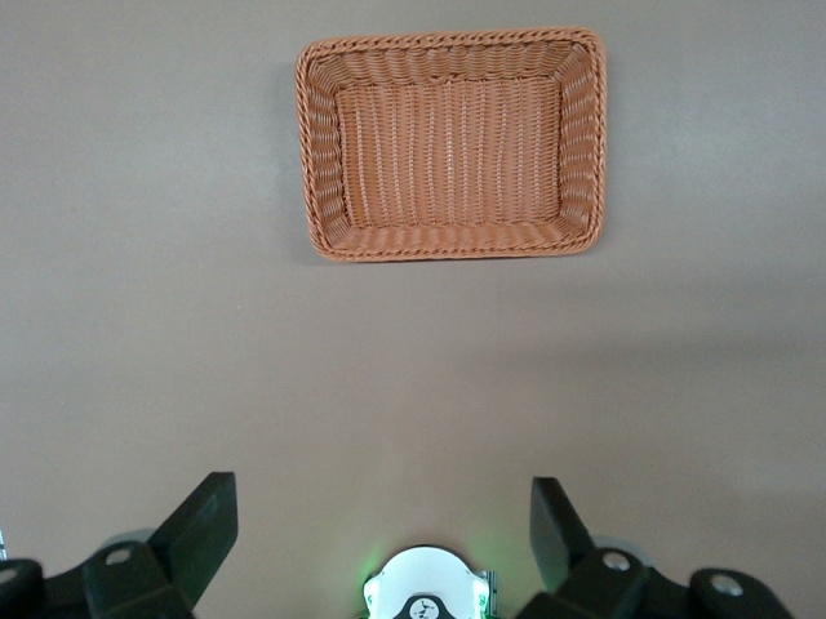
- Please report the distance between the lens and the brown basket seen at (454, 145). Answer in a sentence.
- Along the camera's viewing axis, the brown basket seen at (454, 145) is 62.0 centimeters out.
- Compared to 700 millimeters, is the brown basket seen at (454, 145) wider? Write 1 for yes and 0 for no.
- 0
